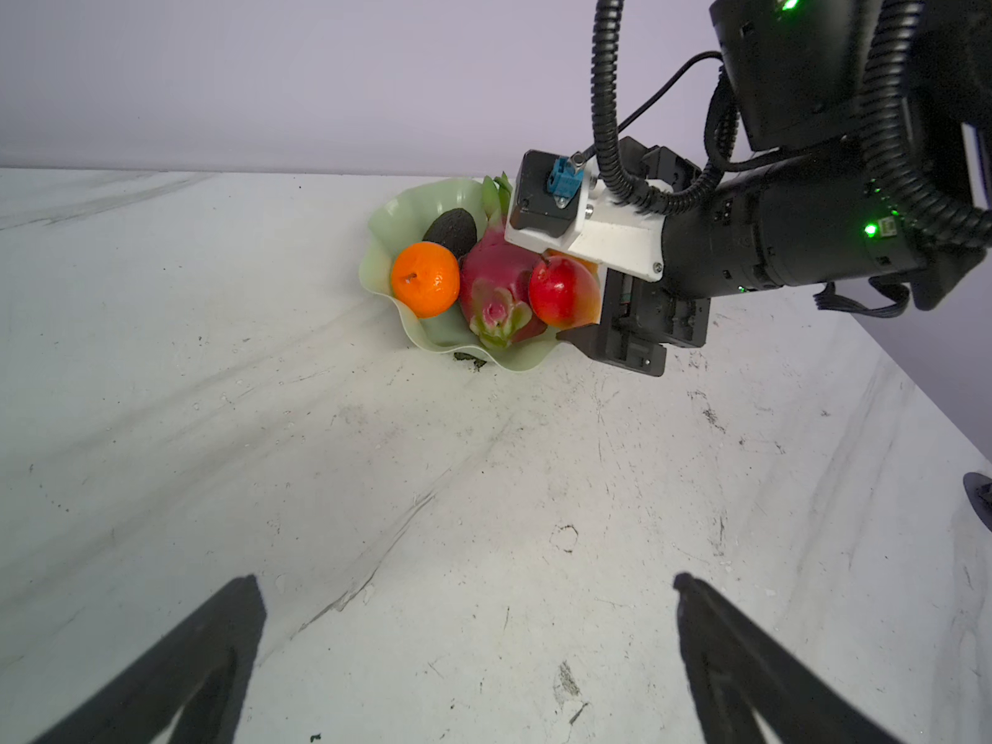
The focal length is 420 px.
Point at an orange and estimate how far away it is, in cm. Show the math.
Position in the image: (426, 283)
Opposite edges: (400, 253), (454, 302)
Apparent size = √((454 − 400)² + (302 − 253)²) = 73 px
True size ≈ 5.8 cm
Distance from the camera = focal length × true size ÷ apparent size = 420 × 5.8 ÷ 73 = 33.4 cm
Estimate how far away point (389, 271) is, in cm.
36.6
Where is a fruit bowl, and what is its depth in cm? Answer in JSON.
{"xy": [397, 225], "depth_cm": 40.6}
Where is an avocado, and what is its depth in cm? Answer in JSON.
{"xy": [451, 230], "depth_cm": 40.1}
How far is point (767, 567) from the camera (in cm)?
34.9
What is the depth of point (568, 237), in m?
0.223
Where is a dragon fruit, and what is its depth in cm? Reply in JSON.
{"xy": [496, 265], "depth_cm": 35.0}
